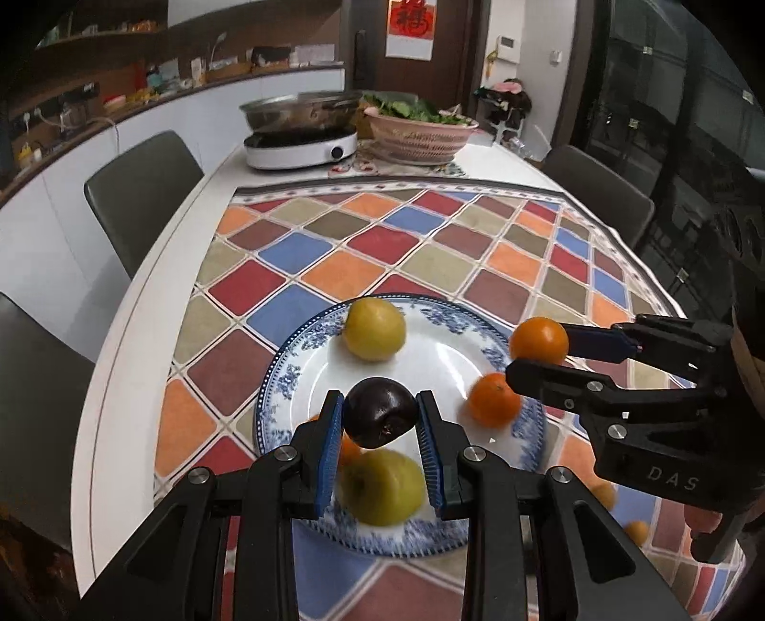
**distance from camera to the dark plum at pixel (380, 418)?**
10.2 cm.

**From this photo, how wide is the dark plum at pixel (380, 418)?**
2.9 cm.

